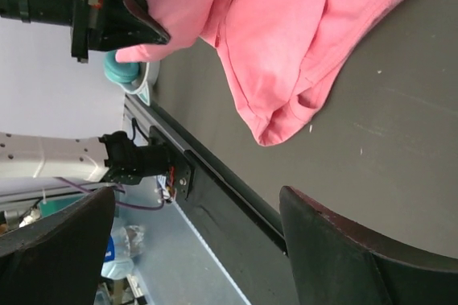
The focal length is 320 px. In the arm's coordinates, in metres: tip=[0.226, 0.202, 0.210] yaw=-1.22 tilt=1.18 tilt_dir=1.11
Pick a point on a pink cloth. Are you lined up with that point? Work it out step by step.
Pink cloth: at (283, 17)
Where the gripper would land if lowered straight down: (410, 159)
Offset right in the picture: about -0.129 m
Offset up in the picture: about 0.136 m
Picture right, in the arm's axes = (cos(yaw), sin(yaw)) = (cos(-1.22), sin(-1.22)) = (0.344, -0.939)
Picture up, in the arm's axes = (-sin(yaw), cos(yaw)) = (0.939, 0.344)
Move = offset right * picture right + offset up * picture up = -0.129 * (0.344, -0.939) + 0.136 * (0.939, 0.344) = (0.083, 0.168) m
Target = tip + move = (0.226, 0.202) + (0.083, 0.168) = (0.309, 0.370) m
Distance to move = sqrt(0.083^2 + 0.168^2) = 0.187 m
Lined up (within 0.02 m)? 0.187 >= 0.02, so no
